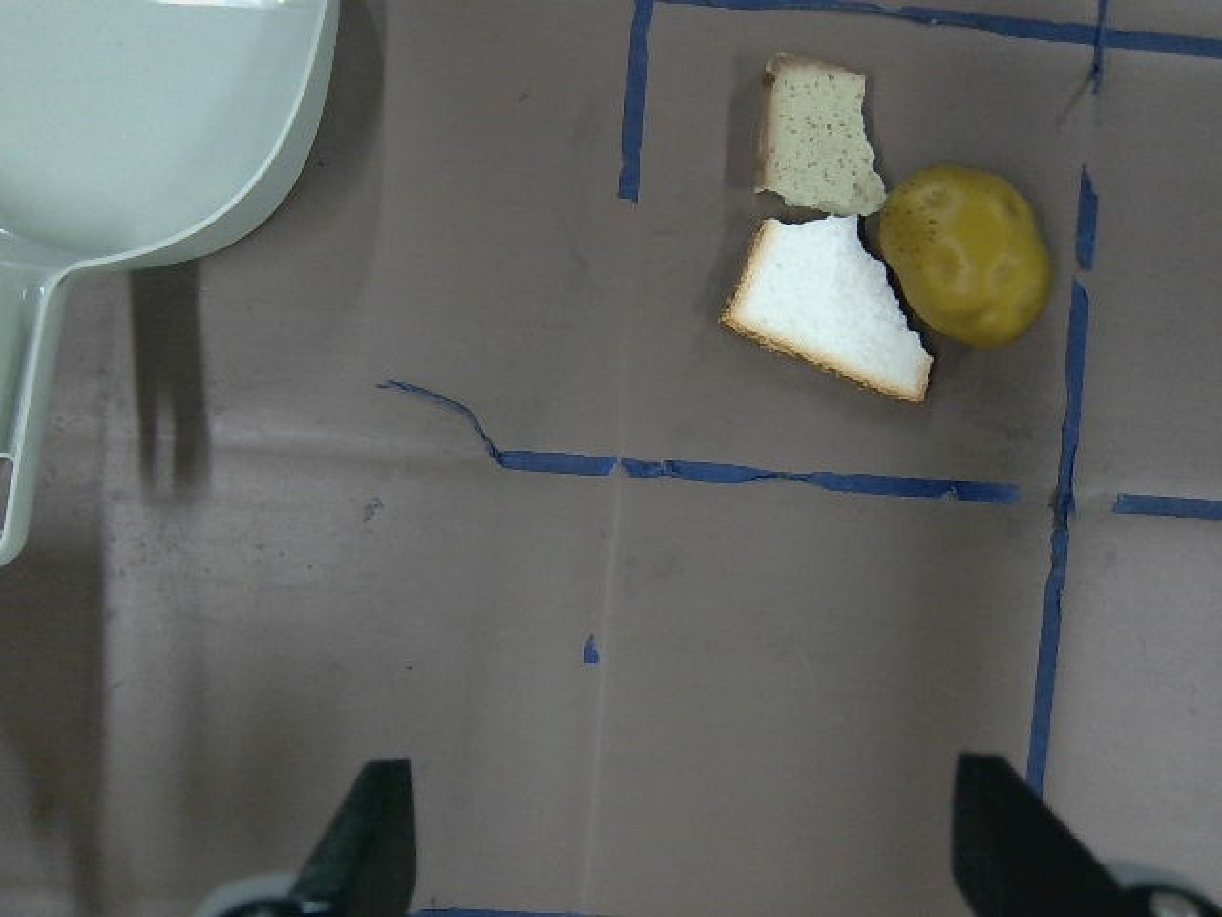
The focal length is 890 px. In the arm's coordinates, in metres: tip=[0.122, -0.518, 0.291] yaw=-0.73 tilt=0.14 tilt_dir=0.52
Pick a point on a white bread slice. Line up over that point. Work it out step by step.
White bread slice: pixel (812, 297)
Spot straight below the gripper: (615, 585)
Error right in the image ≈ 0.099 m
Error up in the image ≈ 0.142 m
Image right, in the arm's axes = (cos(yaw), sin(yaw)) = (cos(-0.73), sin(-0.73)) = (0.745, -0.667)
Image up, in the arm's axes = (-sin(yaw), cos(yaw)) = (0.667, 0.745)
Move = error right * image right + error up * image up = 0.099 * (0.745, -0.667) + 0.142 * (0.667, 0.745) = (0.168, 0.040) m
New position = tip + move = (0.122, -0.518) + (0.168, 0.040) = (0.290, -0.478) m
Length of the move = sqrt(0.168^2 + 0.040^2) = 0.173 m
Lined up already (within 0.02 m)? 0.173 >= 0.02, so no
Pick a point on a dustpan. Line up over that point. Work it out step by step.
Dustpan: pixel (159, 119)
Spot straight below the gripper: (615, 585)
Error right in the image ≈ -0.220 m
Error up in the image ≈ 0.234 m
Image right, in the arm's axes = (cos(yaw), sin(yaw)) = (cos(-0.73), sin(-0.73)) = (0.745, -0.667)
Image up, in the arm's axes = (-sin(yaw), cos(yaw)) = (0.667, 0.745)
Move = error right * image right + error up * image up = -0.220 * (0.745, -0.667) + 0.234 * (0.667, 0.745) = (-0.008, 0.321) m
New position = tip + move = (0.122, -0.518) + (-0.008, 0.321) = (0.114, -0.197) m
Length of the move = sqrt((-0.008)^2 + 0.321^2) = 0.321 m
Lined up already (within 0.02 m)? 0.321 >= 0.02, so no
